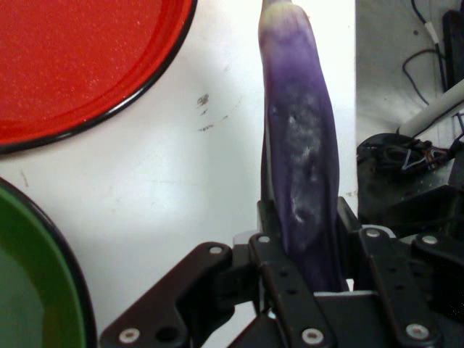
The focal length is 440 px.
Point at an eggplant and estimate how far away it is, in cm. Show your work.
Location: (299, 160)
Edges: (267, 148), (336, 142)
Span in the image = √((336 - 267)² + (148 - 142)²) = 69 px
True span ≈ 2.7 cm
Depth = focal length × true span / span in the image = 440 × 2.7 / 69 = 17.2 cm
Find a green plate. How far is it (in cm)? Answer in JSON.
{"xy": [29, 275], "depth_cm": 23.2}
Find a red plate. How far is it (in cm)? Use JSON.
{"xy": [73, 65], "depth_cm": 27.1}
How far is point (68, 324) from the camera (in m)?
0.22
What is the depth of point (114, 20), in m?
0.28
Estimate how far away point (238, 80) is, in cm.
29.6
